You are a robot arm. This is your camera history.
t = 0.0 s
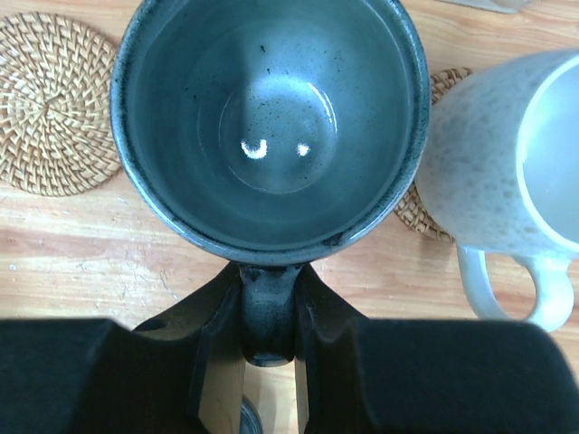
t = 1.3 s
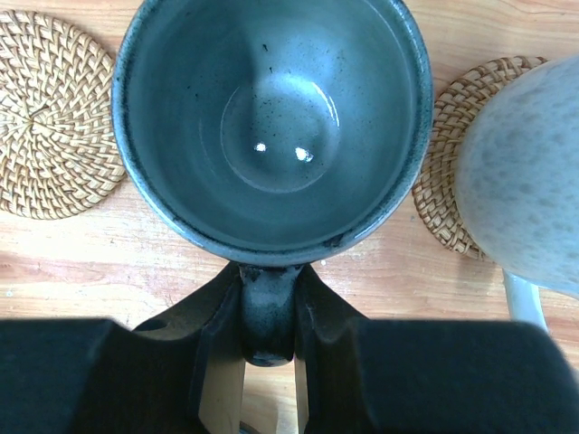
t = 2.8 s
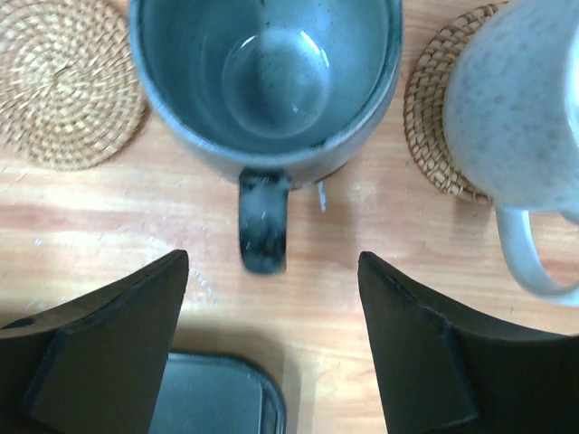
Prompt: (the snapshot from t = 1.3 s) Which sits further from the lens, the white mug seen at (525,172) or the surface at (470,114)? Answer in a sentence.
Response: The surface at (470,114) is deeper.

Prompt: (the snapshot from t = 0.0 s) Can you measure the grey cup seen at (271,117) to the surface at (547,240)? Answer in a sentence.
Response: That's roughly 11.6 cm.

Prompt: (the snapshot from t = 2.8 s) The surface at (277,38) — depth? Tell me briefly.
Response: Roughly 18.3 cm from the viewpoint.

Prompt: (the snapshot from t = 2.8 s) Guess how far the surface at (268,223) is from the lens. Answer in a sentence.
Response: Its depth is about 11.7 cm.

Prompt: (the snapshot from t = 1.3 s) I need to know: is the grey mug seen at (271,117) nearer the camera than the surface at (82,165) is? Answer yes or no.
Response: Yes

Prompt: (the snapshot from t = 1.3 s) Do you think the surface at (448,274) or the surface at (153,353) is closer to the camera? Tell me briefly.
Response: Closer: the surface at (153,353)

